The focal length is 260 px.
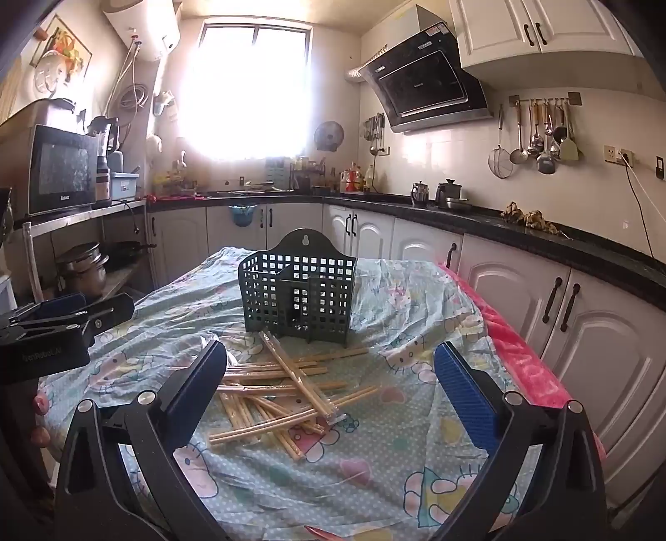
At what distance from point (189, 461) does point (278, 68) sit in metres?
2.781

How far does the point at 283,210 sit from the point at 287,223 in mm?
96

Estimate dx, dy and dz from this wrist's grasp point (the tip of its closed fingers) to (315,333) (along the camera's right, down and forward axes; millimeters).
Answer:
(-25, 58, 263)

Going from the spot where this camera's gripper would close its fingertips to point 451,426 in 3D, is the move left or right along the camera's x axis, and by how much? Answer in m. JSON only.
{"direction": "right", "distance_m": 0.132}

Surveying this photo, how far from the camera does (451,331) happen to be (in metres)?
0.414

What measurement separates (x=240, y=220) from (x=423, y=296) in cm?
132.8

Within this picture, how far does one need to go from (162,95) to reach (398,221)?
2052mm

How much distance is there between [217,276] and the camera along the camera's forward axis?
0.636m

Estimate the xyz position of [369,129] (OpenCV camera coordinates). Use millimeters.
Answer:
(357, -1333, 2088)

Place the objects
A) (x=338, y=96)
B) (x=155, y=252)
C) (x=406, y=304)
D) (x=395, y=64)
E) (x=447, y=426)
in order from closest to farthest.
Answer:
1. (x=447, y=426)
2. (x=406, y=304)
3. (x=395, y=64)
4. (x=155, y=252)
5. (x=338, y=96)

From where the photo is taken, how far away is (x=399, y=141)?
1.771 meters

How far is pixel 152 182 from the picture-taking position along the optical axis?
5.353ft

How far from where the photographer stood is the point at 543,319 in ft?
1.619

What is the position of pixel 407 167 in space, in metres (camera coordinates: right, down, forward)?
(0.572, -0.785, 1.732)

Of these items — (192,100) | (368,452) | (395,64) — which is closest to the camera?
(368,452)

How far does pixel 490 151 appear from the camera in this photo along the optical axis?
3.511 ft

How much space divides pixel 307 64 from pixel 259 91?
1.883 ft

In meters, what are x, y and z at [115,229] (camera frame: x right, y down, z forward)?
(-1.465, -0.296, 1.261)

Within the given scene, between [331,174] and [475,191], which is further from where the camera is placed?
[331,174]

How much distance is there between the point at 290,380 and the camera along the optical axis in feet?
0.992

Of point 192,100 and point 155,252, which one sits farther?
point 192,100

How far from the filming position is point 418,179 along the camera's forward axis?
5.409 ft

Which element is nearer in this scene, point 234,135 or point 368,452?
point 368,452

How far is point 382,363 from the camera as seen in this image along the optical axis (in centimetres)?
34.1

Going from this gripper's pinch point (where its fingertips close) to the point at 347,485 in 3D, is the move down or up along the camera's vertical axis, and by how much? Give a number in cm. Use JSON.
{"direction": "down", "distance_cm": 14.7}

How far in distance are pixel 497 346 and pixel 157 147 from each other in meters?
2.265

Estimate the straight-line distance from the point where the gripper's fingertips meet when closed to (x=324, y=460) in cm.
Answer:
15.2
